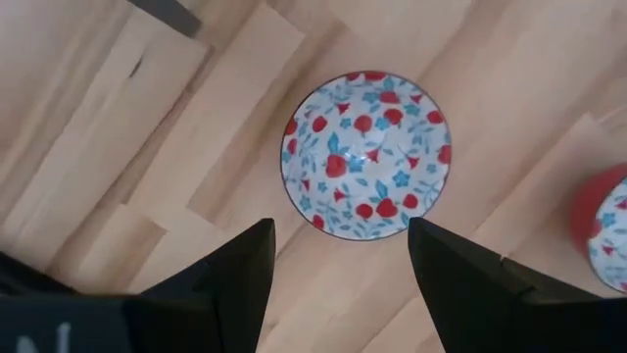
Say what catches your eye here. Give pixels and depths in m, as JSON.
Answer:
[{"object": "red-flowered mini bowl", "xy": [367, 155], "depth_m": 0.265}]

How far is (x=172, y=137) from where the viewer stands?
262 millimetres

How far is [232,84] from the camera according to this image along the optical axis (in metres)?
0.254

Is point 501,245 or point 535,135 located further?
point 501,245

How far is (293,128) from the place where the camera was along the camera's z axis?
21.4cm

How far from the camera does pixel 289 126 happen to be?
208 mm

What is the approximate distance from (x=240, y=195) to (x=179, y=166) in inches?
2.23

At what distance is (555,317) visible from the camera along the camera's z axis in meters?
0.050

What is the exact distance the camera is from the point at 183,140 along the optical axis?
0.263 metres

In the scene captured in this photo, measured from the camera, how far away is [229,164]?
27.1 cm

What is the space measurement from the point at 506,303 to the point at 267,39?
9.49 inches

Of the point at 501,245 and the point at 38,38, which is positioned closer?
the point at 38,38

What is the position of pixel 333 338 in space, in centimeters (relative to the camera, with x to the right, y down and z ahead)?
(1.8, 16.2, 32.2)

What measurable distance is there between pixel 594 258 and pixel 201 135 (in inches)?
13.23

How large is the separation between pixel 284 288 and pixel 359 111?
17.9 centimetres

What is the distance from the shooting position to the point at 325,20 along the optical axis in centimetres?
24.6

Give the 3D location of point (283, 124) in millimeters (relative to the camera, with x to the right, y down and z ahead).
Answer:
(-27, -46, 264)

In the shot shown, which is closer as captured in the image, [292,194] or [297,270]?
[292,194]
